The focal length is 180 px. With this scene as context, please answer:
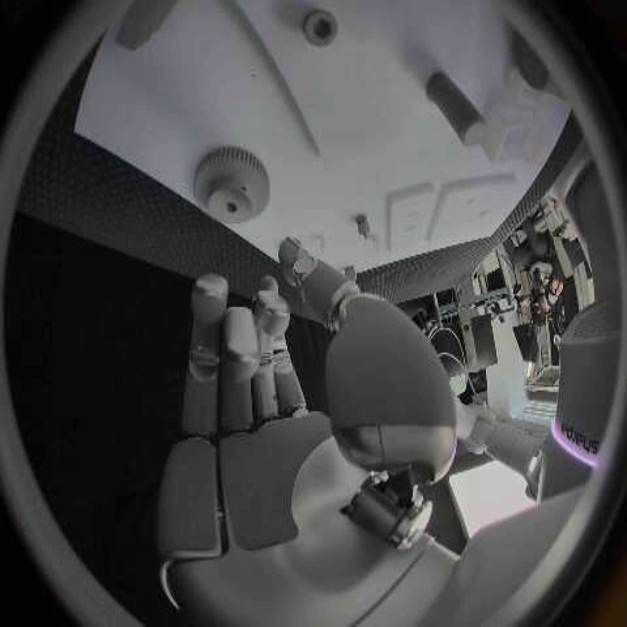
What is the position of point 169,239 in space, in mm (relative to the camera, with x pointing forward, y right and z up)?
(162, -164, 69)

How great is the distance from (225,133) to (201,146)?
0.019 m

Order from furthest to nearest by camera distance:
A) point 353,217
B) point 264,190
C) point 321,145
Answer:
point 353,217 > point 264,190 > point 321,145

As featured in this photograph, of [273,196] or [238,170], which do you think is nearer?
[238,170]

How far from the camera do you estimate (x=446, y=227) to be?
19.9 cm

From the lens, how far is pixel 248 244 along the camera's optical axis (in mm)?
211

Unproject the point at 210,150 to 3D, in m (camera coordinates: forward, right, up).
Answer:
(0.092, -0.068, 0.091)

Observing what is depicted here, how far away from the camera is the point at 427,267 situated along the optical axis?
1.140 ft

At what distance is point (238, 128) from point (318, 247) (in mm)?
162

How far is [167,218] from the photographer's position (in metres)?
0.135

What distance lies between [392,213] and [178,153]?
205 mm

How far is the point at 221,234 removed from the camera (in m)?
0.181

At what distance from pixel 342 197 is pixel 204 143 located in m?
0.126

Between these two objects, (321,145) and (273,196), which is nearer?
(321,145)

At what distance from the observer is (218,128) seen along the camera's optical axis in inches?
3.15

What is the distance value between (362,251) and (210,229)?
8.32 inches

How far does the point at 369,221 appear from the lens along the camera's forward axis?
7.56 inches

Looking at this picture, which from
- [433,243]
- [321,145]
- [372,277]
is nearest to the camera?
[321,145]

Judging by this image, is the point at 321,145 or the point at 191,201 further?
the point at 191,201

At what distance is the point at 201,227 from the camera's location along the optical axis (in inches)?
6.42

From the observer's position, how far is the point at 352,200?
0.524 feet

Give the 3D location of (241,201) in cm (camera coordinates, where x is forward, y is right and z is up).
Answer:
(11.4, -4.9, 6.5)

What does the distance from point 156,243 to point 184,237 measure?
0.042 metres
